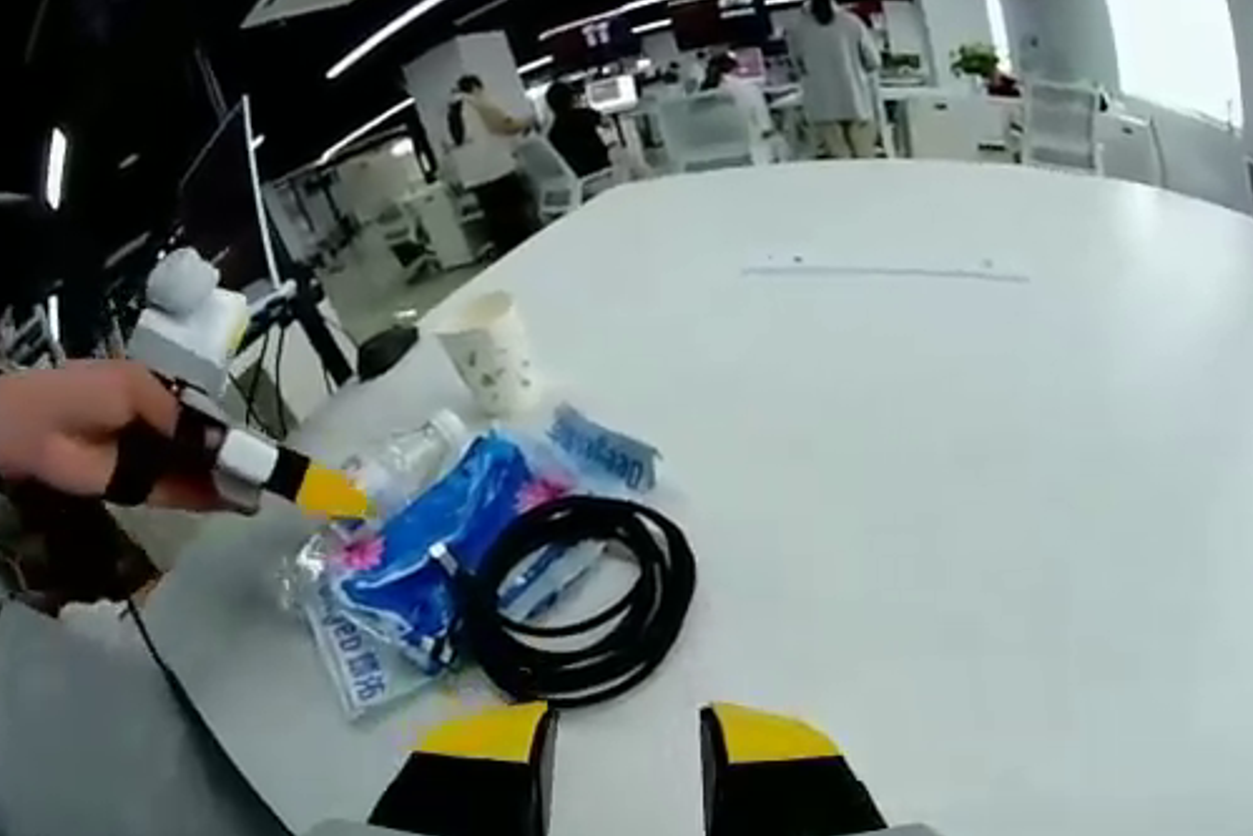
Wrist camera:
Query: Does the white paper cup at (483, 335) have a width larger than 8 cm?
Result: Nope
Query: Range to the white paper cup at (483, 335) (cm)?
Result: 35.8 cm
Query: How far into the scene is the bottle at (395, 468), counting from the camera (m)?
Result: 0.314 m
